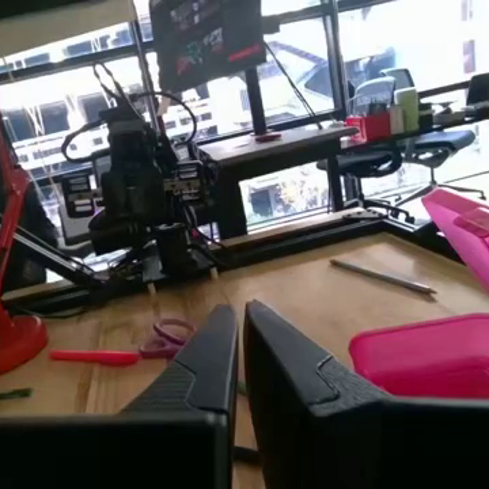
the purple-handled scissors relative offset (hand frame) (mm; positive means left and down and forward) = (49, 247, 368)
